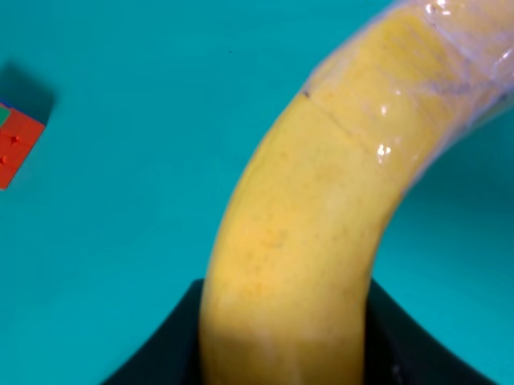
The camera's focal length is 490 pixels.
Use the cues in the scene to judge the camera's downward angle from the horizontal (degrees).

76°

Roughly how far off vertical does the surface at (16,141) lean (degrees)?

11°

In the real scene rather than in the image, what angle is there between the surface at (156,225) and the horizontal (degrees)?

0°

